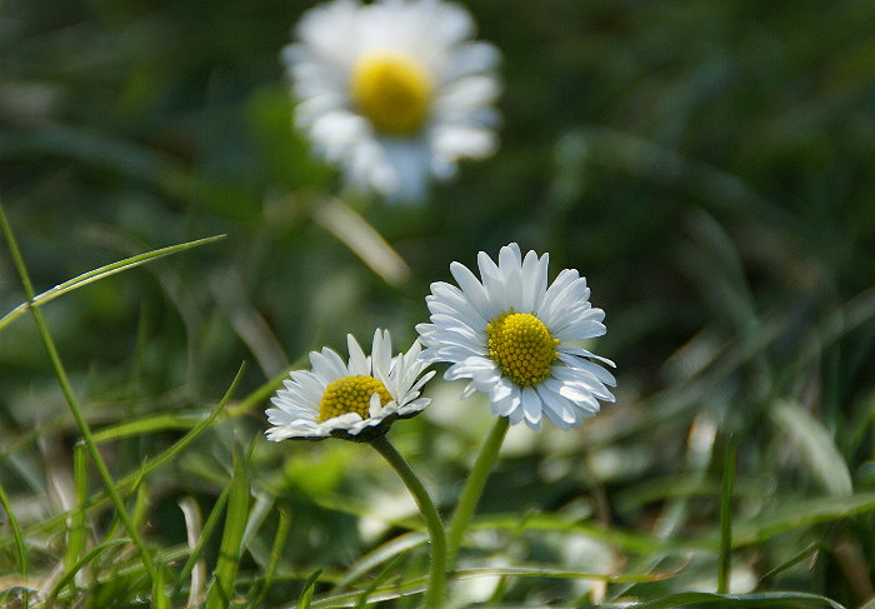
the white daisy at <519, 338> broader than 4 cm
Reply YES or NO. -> NO
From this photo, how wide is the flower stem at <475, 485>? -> ~0.2 cm
